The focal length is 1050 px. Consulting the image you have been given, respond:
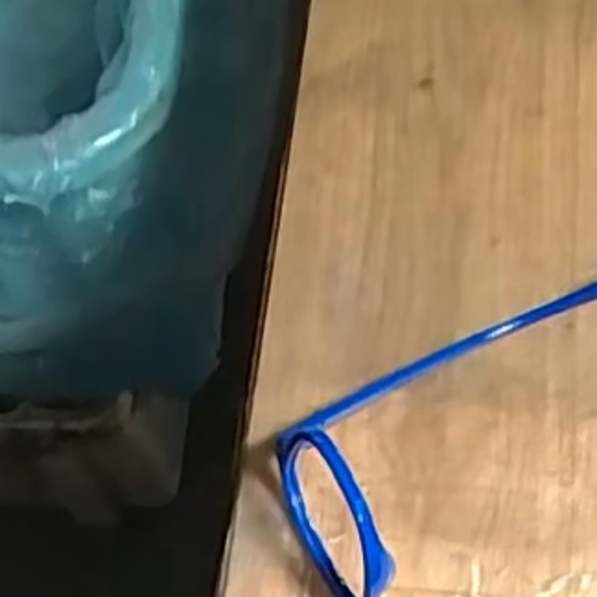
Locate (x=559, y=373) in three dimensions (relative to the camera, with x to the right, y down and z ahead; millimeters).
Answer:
(82, 23, 323)

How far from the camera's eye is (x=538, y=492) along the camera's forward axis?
305mm

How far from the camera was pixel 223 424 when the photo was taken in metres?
1.03

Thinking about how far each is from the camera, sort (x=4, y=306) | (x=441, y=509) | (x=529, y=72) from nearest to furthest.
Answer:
(x=441, y=509) → (x=529, y=72) → (x=4, y=306)

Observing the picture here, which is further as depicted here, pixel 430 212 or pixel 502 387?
pixel 430 212

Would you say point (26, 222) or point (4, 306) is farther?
point (4, 306)

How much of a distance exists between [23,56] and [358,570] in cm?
72.1

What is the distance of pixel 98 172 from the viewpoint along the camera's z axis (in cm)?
53.4

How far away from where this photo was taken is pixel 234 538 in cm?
31.2

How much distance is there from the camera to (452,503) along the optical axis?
307mm

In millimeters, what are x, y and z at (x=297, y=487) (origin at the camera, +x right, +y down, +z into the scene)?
(0, 55, 306)

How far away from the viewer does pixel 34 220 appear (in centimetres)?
54.3

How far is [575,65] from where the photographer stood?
0.38m

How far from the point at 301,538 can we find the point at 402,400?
0.05 meters

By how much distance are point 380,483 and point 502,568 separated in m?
0.04

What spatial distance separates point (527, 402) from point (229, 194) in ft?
1.25

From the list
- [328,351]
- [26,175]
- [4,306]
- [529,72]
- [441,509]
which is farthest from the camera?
[4,306]

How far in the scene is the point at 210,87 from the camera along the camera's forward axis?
0.64 m

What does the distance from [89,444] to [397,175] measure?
628mm

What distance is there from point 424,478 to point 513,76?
0.514ft

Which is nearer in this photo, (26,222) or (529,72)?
(529,72)

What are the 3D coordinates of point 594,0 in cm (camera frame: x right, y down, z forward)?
(11.2, -11.3, 39.7)

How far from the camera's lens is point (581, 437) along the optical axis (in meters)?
0.31
